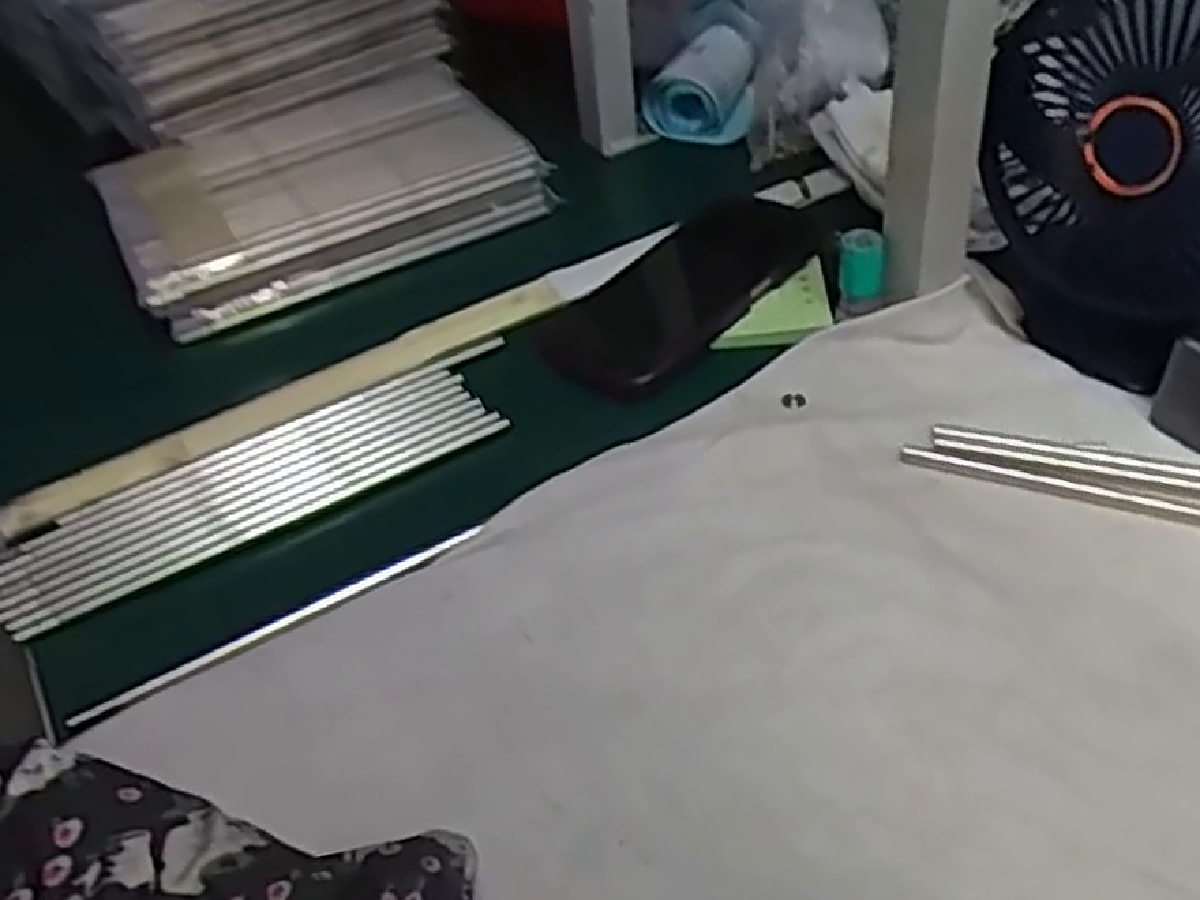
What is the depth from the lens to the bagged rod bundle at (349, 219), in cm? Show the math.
Opposite edges: (126, 269), (514, 127)
Real size across the line of sight ≈ 26.7 cm
Size in pixels = √((514 − 126)² + (269 − 127)²) = 413 px
Focal length ≈ 1090 px
Depth = focal length × real size / size in pixels = 1090 × 26.7 / 413 = 70.5 cm
